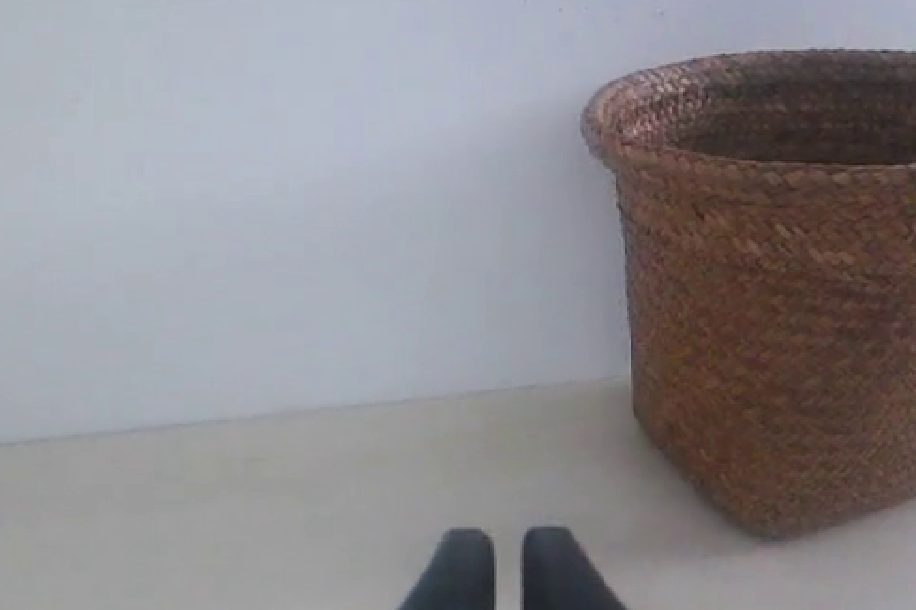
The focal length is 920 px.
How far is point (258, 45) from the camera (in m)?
0.56
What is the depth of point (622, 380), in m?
0.72
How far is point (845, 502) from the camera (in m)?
0.53
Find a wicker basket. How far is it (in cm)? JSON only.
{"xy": [824, 205], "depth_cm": 41.3}
